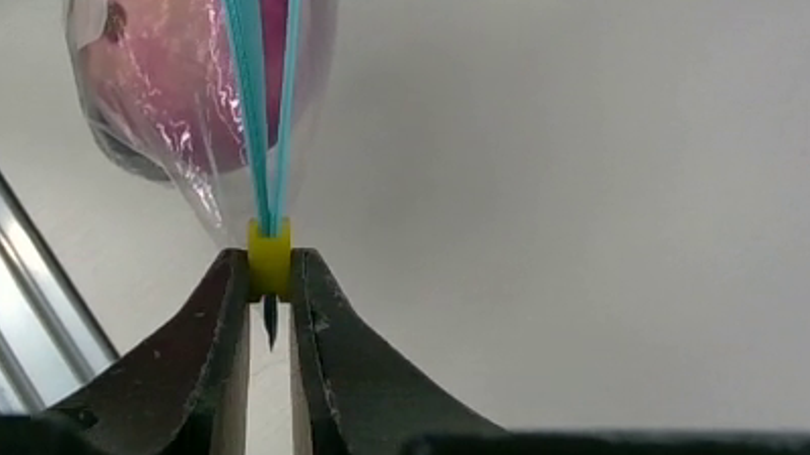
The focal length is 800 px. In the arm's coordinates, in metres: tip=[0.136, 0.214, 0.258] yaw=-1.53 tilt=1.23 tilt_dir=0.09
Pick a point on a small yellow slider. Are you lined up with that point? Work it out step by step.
Small yellow slider: pixel (273, 254)
Spot straight below the gripper: (270, 263)
Offset right in the image ≈ 0.003 m
Offset up in the image ≈ -0.001 m
Image right, in the arm's axes = (cos(yaw), sin(yaw)) = (cos(-1.53), sin(-1.53)) = (0.041, -0.999)
Image up, in the arm's axes = (-sin(yaw), cos(yaw)) = (0.999, 0.041)
Move = offset right × image right + offset up × image up = 0.003 × (0.041, -0.999) + (-0.001) × (0.999, 0.041) = (-0.001, -0.003) m
New position = tip + move = (0.136, 0.214) + (-0.001, -0.003) = (0.135, 0.211) m
Distance to move = √((-0.001)² + (-0.003)²) = 0.003 m
Lined up (within 0.02 m)? 0.003 < 0.02, so yes
